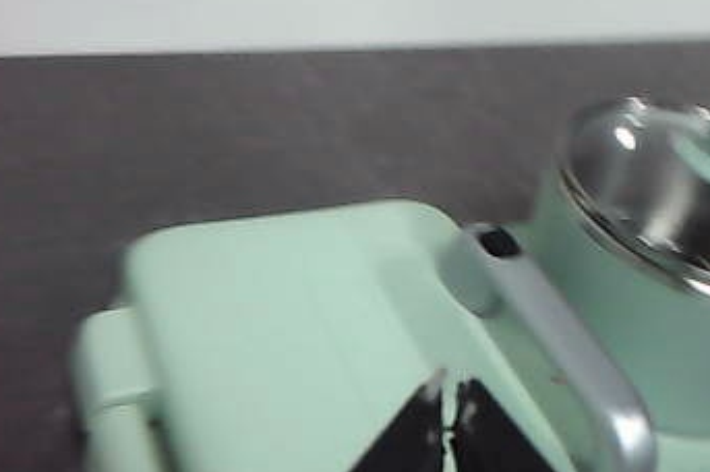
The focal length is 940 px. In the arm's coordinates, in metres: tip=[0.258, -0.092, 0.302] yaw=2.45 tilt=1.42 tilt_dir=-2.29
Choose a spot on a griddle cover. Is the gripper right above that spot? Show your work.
Griddle cover: at (292, 375)
Spot straight below the gripper: below the image
Offset right in the image ≈ -0.034 m
Offset up in the image ≈ 0.199 m
Image right, in the arm's axes = (cos(yaw), sin(yaw)) = (cos(2.45), sin(2.45)) = (-0.770, 0.638)
Image up, in the arm's axes = (-sin(yaw), cos(yaw)) = (-0.638, -0.770)
Move = offset right · image right + offset up · image up = -0.034 · (-0.770, 0.638) + 0.199 · (-0.638, -0.770) = (-0.101, -0.175) m
New position = tip + move = (0.258, -0.092) + (-0.101, -0.175) = (0.157, -0.267) m
Distance to move = √((-0.101)² + (-0.175)²) = 0.202 m
Lined up (within 0.02 m)? 0.202 ≥ 0.02, so no
